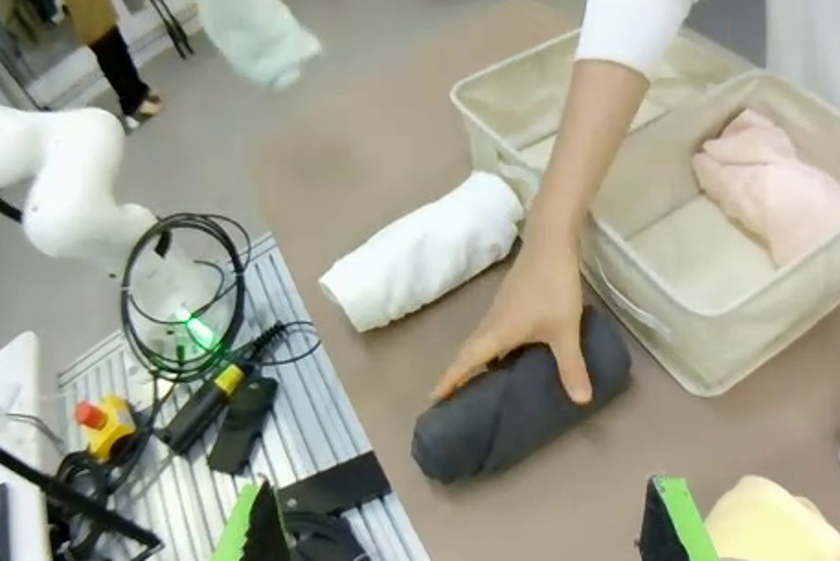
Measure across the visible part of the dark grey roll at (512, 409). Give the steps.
Actual size ~ 20.9 cm
Edges: (422, 467), (622, 340)
Size in the image = sqrt((622 - 422)**2 + (467 - 340)**2) = 237 px
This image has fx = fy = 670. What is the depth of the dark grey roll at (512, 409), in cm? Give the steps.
Depth = focal length * actual size / size in the image = 670 * 20.9 / 237 = 59.1 cm
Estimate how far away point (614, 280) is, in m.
0.612
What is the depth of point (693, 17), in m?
2.528
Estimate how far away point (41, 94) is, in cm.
356.4
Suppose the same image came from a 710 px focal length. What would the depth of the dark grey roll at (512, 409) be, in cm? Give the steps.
Depth = focal length * actual size / size in the image = 710 * 20.9 / 237 = 62.6 cm
